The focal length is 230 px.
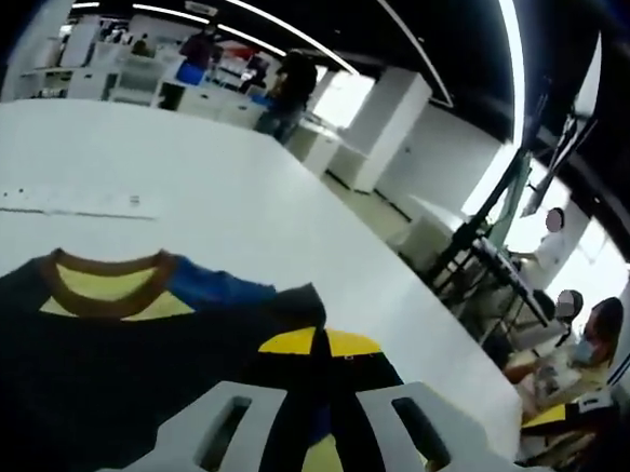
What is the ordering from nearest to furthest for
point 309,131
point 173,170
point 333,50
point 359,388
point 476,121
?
1. point 359,388
2. point 173,170
3. point 309,131
4. point 476,121
5. point 333,50

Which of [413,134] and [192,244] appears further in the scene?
[413,134]

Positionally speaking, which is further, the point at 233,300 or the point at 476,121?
the point at 476,121

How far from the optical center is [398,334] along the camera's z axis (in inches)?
10.62

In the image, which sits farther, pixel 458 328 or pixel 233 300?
pixel 458 328

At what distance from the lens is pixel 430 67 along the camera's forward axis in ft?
8.560

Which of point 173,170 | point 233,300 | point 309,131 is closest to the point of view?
point 233,300

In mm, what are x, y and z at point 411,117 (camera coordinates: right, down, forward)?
(1855, -2301, 3740)

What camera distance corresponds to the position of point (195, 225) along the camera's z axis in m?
0.252

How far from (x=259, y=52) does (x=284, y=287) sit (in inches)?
248.14

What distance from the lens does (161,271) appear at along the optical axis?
0.567 feet

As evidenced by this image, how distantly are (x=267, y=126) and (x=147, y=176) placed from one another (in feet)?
6.631

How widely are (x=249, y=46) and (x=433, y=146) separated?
4.938 metres

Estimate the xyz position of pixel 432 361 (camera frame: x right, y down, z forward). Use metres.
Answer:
(0.159, 0.172, 0.249)

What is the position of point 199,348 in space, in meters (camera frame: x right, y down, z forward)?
(-0.085, 0.082, 0.138)

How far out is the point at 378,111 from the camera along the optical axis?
367.2cm

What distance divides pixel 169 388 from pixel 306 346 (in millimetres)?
107

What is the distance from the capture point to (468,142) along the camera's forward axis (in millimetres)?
3584

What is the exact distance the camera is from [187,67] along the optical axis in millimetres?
1335

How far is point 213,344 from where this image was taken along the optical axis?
14.6 cm

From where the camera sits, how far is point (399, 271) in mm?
427

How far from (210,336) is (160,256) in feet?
0.314

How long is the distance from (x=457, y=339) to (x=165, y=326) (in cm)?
42.4
